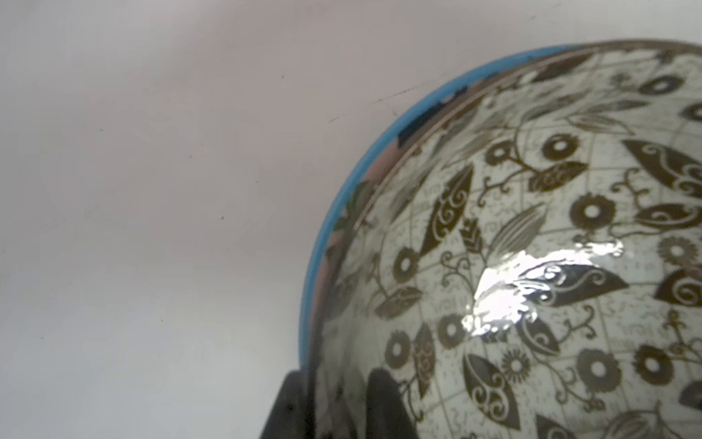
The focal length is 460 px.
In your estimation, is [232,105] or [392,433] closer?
[392,433]

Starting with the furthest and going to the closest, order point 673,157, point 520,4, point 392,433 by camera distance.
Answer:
point 520,4
point 673,157
point 392,433

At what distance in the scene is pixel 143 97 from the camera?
6.08 inches

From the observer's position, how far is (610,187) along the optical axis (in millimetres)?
124

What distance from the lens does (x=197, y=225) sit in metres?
0.163

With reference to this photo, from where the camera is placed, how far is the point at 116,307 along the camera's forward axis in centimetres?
17.0

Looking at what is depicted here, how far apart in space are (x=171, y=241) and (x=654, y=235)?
148mm

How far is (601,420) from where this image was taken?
0.128 meters

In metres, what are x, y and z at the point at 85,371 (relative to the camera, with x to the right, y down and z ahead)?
(-0.097, 0.050, 0.175)

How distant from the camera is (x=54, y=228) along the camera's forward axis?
165 mm

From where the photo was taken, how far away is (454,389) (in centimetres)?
13.4

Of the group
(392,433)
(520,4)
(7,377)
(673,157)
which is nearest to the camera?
(392,433)

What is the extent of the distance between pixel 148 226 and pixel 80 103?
4.7 centimetres

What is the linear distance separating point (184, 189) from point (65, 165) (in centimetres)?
4.4

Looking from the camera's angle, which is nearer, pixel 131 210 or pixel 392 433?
pixel 392 433

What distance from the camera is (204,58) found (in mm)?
151

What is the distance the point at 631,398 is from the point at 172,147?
0.496ft

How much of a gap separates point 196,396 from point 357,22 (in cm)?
13.6

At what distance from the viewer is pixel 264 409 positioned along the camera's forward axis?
0.175 metres

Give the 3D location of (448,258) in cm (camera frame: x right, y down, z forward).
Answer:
(2.7, 0.9, 13.2)

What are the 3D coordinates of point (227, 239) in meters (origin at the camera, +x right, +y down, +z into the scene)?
(-0.043, 0.005, 0.163)

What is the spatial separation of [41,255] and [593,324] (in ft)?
0.595

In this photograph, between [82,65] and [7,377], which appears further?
[7,377]
